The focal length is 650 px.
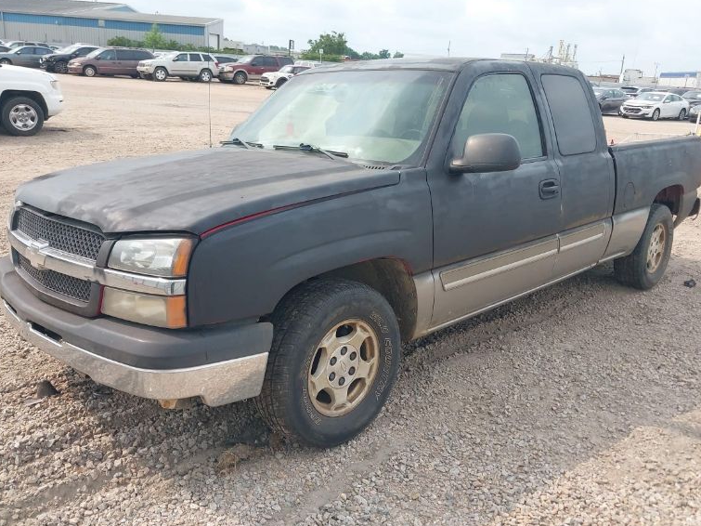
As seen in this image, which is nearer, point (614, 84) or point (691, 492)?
point (691, 492)

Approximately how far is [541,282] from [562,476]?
162 cm

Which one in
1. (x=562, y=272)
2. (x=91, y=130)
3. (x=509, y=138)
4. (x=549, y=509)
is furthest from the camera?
(x=91, y=130)

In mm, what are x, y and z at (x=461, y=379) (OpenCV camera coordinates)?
(691, 721, 3999)

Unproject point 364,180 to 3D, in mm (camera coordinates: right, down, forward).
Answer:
(69, -402, 3155)

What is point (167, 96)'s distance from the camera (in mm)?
24777

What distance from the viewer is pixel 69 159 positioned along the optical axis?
10.5 metres

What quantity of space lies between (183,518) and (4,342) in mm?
2151

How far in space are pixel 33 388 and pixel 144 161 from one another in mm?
1401

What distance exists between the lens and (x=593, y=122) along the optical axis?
479cm

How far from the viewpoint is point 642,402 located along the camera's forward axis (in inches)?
150

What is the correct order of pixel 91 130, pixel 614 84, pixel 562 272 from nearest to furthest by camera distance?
pixel 562 272 → pixel 91 130 → pixel 614 84

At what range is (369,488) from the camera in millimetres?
2965

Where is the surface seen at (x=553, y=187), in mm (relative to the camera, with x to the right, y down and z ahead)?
(1332, -496, 4192)

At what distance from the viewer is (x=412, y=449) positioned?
10.7 ft

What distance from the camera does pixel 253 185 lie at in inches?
119

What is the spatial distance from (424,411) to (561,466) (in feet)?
2.60

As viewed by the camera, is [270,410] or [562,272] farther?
[562,272]

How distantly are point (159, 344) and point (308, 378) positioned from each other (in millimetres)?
755

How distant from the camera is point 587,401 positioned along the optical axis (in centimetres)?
380

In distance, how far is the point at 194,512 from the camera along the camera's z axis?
109 inches

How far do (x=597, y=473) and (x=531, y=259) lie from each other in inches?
58.4
